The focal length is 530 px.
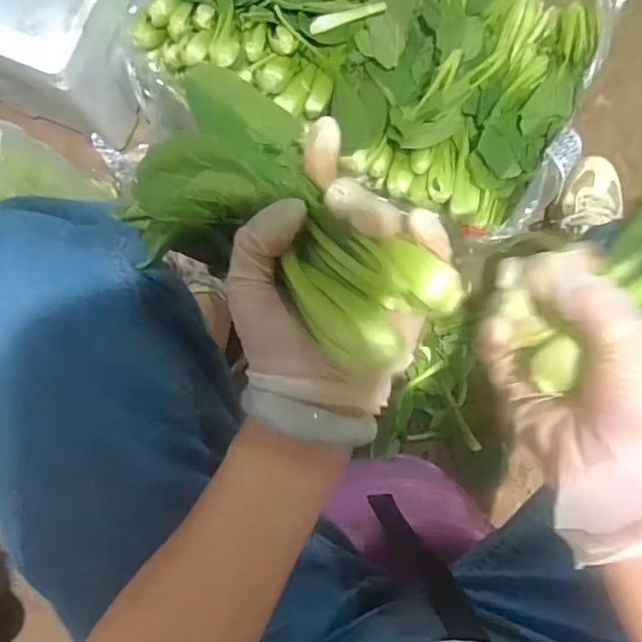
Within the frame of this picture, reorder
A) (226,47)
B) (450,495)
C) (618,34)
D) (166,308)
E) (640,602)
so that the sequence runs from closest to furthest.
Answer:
(640,602)
(166,308)
(226,47)
(450,495)
(618,34)

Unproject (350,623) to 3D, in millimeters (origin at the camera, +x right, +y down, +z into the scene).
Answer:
(19, 189, 332)

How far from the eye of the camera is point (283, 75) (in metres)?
0.553

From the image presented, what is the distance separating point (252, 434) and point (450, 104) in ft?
1.710

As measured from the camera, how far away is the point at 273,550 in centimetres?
25.5

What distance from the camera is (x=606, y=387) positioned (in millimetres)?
219

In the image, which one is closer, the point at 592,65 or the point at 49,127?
the point at 592,65

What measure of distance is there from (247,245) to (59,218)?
12.0cm

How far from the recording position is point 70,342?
24.5 centimetres

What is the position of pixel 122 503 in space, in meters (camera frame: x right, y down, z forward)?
(-0.100, 0.092, 0.268)

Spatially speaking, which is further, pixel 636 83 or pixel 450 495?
pixel 636 83

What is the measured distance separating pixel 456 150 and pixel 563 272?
1.474 ft

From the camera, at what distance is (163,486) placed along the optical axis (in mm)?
280

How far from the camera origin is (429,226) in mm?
246

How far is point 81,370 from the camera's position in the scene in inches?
9.78

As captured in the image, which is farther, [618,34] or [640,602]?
[618,34]

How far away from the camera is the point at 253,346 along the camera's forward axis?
25.4 centimetres

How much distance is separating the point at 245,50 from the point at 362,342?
44.0cm

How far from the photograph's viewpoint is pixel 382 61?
604 millimetres

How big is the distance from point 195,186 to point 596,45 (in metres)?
0.569

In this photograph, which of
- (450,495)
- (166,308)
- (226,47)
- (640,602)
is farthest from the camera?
(450,495)

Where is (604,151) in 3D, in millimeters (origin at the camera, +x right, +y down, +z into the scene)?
(419, -250, 784)

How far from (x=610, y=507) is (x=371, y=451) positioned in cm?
47.0
